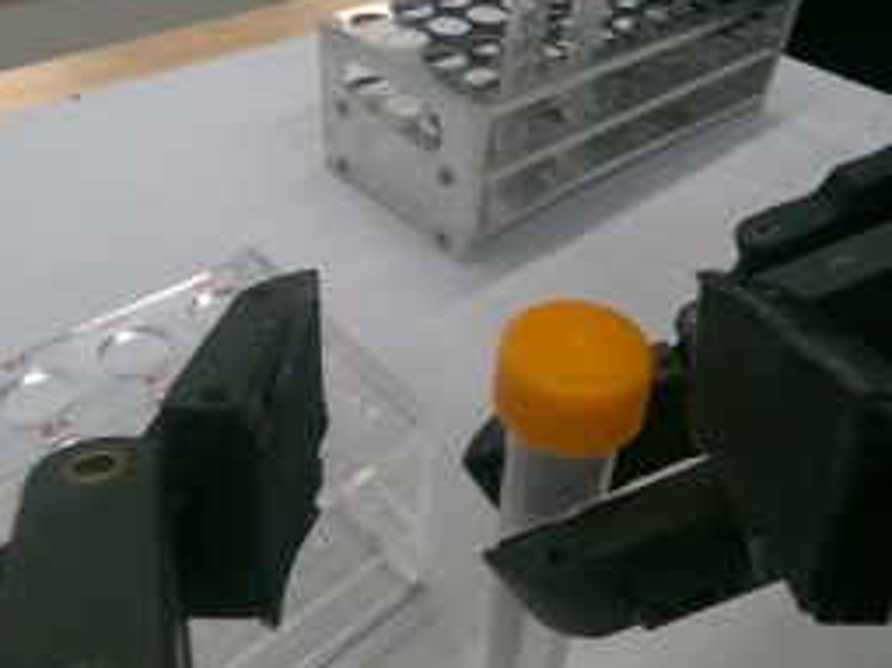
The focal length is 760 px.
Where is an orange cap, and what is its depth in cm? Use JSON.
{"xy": [571, 386], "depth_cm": 9.8}
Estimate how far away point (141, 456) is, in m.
0.073
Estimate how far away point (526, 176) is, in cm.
32.9
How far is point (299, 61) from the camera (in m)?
0.461
